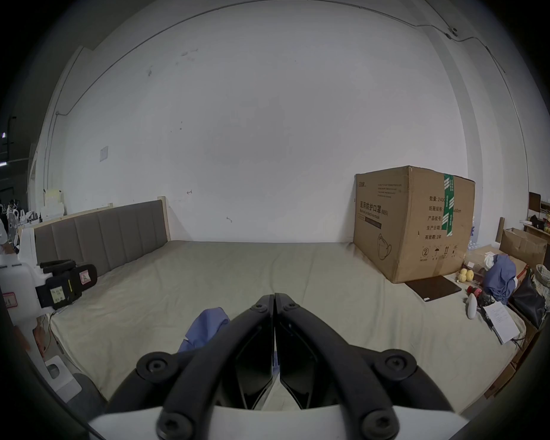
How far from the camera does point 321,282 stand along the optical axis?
655 mm

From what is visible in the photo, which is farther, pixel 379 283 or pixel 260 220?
pixel 260 220

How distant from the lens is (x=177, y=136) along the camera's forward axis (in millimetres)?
1133

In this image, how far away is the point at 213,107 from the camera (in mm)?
1070

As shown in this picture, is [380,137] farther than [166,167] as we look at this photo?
No

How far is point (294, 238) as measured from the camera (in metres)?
1.201

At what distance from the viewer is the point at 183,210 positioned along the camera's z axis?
4.075 feet

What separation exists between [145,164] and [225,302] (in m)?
1.445

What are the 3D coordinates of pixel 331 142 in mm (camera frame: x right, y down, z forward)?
(391, -538, 1055)

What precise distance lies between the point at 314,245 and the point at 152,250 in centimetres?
119.7

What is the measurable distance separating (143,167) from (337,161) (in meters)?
1.652

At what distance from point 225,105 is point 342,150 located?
0.926 m

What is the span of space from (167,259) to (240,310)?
660 millimetres

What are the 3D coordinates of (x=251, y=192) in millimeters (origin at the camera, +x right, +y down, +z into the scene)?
(-162, -196, 1170)

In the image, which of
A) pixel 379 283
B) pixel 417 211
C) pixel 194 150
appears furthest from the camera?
pixel 194 150

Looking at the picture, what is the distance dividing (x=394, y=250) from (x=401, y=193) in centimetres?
24.7

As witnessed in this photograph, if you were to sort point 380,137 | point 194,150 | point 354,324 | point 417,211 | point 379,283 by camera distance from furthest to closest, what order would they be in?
point 194,150, point 380,137, point 379,283, point 417,211, point 354,324

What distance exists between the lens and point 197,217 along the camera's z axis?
1.240 metres

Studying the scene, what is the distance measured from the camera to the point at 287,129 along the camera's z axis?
1.065 metres

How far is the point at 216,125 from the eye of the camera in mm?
1097

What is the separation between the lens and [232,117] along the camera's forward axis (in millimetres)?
1077

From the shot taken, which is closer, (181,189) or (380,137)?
(380,137)

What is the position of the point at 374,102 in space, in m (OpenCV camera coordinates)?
(0.750, -0.898, 0.939)
